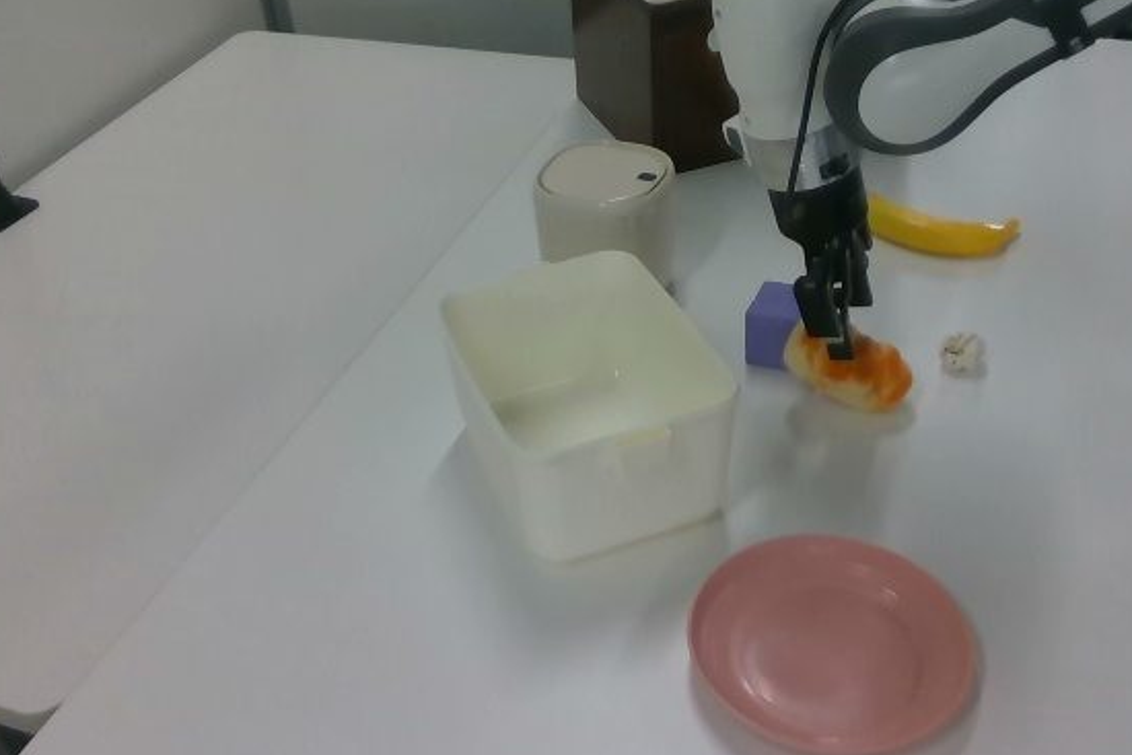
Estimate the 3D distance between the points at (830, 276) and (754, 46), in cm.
21.7
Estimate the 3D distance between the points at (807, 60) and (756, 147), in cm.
8.5
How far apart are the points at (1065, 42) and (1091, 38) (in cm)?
1.7
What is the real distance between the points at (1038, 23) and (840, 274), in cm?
29.1
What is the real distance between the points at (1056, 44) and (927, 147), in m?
0.102
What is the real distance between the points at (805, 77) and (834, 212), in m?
0.123
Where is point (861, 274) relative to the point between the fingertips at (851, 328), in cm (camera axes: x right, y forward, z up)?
0.9, 0.0, 4.7
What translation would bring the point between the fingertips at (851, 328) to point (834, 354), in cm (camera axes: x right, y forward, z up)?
-2.2, -3.6, -2.3
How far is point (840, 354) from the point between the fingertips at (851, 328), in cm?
4.8
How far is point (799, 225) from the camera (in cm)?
99.8
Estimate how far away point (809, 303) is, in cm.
100.8
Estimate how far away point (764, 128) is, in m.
0.944
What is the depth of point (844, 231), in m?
0.996
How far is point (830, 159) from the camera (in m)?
0.950
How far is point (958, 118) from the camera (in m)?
0.823
